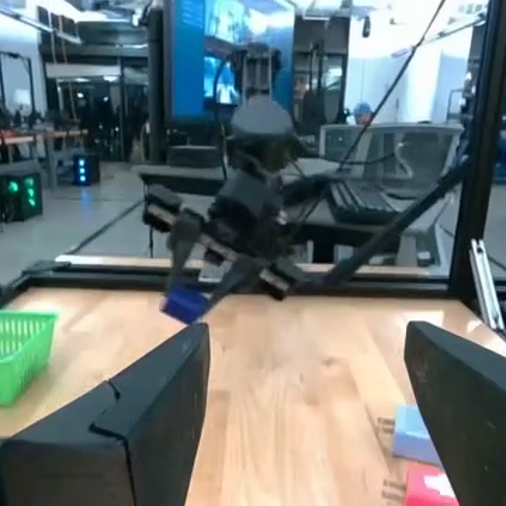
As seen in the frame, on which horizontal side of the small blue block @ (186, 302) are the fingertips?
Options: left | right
right
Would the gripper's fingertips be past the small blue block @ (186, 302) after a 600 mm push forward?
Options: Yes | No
Yes
